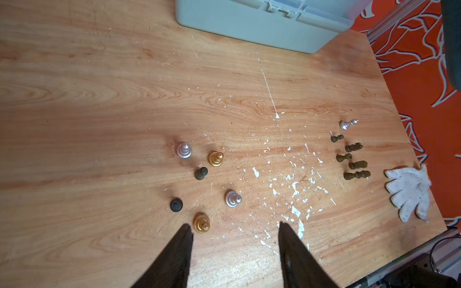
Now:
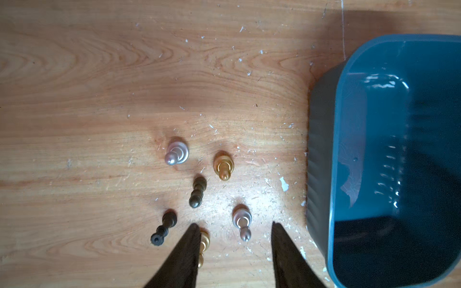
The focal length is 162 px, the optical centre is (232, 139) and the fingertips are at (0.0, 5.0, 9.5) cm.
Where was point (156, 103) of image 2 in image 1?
[168, 121]
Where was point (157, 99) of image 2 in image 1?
[170, 118]
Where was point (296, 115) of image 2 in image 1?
[254, 128]
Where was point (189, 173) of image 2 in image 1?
[191, 167]
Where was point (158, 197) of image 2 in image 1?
[166, 188]
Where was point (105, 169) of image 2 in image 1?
[125, 166]
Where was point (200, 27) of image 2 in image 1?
[196, 83]
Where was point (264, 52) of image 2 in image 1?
[232, 96]
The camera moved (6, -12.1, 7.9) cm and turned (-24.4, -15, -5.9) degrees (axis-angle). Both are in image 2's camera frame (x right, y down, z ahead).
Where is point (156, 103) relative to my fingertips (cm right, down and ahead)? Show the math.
Match in image 1: (168, 121)
Lens distortion: small
Corrected for the turn = (168, 121) rotated by (24.4, 15, 5.9) degrees = (214, 41)
Shift in y = 41 - 103 = -62 px
Pixels from centre = 41 - 139 = -98 px
Depth = (focal length * move down - pixels from centre * move ahead) / shift = (162 * (-12.1) - (-98) * 7.9) / (-62) = (-1960.2 - (-774.2)) / (-62) = -1186 / (-62) = 19.1 cm
Right of the camera ~ -9.1 cm
Down from the camera ~ -4.0 cm
From the fingertips = (right, down, depth) - fingertips = (-9.1, -4.0, 19.1) - (0.0, 5.0, 9.5) = (-9.1, -9.0, 9.6) cm
Between the fingers? no
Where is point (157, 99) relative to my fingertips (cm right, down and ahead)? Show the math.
Match in image 1: (170, 118)
Lens distortion: small
Corrected for the turn = (170, 118) rotated by (24.4, 15, 5.9) degrees = (216, 38)
Shift in y = 38 - 99 = -61 px
Pixels from centre = 38 - 139 = -101 px
Depth = (focal length * move down - pixels from centre * move ahead) / shift = (162 * (-12.1) - (-101) * 7.9) / (-61) = (-1960.2 - (-797.9)) / (-61) = -1162.3 / (-61) = 19.1 cm
Right of the camera ~ -8.9 cm
Down from the camera ~ -4.4 cm
From the fingertips = (right, down, depth) - fingertips = (-8.9, -4.4, 19.1) - (0.0, 5.0, 9.5) = (-8.9, -9.4, 9.6) cm
Between the fingers? no
